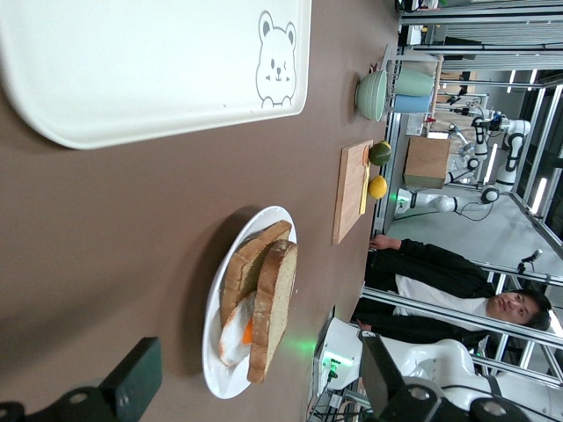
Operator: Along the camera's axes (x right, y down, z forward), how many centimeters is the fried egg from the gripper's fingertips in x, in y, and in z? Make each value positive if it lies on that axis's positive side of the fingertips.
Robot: [-4.3, 7.4, 20.5]
